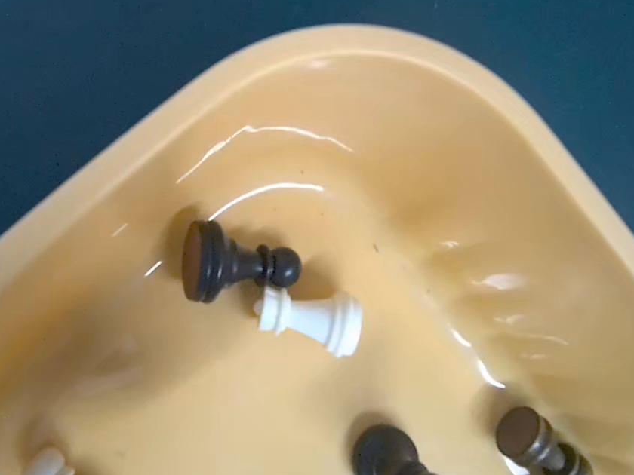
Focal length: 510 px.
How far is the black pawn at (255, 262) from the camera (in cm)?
14.4
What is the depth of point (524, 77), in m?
0.173
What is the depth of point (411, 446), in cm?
14.6
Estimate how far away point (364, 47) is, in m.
0.094
